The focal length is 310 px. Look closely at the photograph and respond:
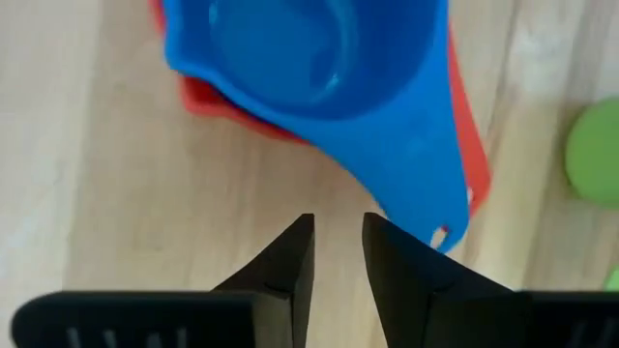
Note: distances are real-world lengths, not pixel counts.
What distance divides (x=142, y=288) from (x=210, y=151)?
0.064 meters

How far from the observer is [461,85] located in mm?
160

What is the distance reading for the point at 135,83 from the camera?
0.400ft

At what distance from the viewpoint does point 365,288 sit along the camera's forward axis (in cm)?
15.6

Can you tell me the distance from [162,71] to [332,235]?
0.332 ft

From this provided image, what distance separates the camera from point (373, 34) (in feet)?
0.399

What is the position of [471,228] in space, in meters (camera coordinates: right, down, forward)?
(0.087, 0.028, 0.170)

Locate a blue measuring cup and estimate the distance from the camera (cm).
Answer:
(319, 58), 12.6 cm

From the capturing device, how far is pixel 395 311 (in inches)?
3.01

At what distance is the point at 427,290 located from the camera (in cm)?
6.0

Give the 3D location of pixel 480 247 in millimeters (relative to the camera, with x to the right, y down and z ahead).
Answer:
(93, 39, 173)

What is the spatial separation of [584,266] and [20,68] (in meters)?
0.306

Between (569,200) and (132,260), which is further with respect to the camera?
(569,200)

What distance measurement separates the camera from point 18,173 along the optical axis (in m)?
0.115

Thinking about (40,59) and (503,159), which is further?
(503,159)

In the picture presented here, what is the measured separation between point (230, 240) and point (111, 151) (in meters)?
0.059

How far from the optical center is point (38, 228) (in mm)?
118

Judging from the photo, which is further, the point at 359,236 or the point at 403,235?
the point at 359,236
